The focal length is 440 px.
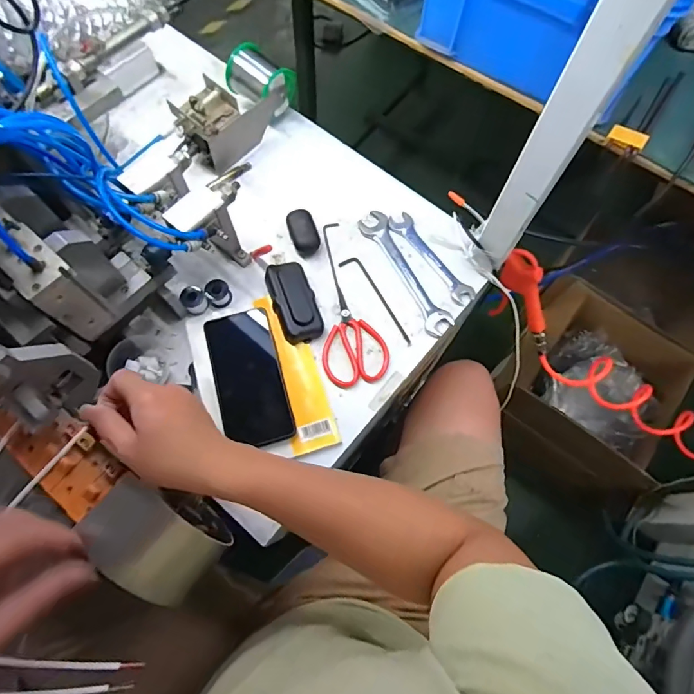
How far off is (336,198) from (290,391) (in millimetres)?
290

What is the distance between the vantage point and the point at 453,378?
0.678 metres

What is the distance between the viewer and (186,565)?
0.383m

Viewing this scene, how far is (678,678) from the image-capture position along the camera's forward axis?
58.6 centimetres

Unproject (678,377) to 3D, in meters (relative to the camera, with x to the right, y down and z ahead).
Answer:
(0.702, 0.065, 0.939)

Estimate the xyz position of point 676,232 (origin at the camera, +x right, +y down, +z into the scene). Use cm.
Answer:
(75.4, -26.3, 101.5)

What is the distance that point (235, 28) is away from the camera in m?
1.645

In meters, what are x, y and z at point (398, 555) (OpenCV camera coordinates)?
(0.040, 0.159, 0.339)

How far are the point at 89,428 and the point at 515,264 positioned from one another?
1.768 feet

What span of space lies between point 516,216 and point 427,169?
43.92 inches

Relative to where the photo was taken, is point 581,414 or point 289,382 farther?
point 581,414

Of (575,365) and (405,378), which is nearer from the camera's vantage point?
(405,378)

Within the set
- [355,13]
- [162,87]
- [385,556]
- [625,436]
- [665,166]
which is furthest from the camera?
[625,436]

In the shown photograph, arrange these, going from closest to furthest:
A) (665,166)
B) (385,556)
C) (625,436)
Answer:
(385,556), (665,166), (625,436)

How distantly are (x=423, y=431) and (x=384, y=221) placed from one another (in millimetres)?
305

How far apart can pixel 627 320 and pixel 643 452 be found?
0.906 feet

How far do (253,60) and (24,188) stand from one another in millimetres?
363

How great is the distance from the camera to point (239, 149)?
2.104 ft

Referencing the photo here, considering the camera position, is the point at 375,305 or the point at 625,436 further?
the point at 625,436

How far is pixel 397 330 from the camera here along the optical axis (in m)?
0.566

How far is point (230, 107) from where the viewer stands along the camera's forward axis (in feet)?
1.914

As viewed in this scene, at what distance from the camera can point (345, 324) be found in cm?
56.0

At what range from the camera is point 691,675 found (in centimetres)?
59.0
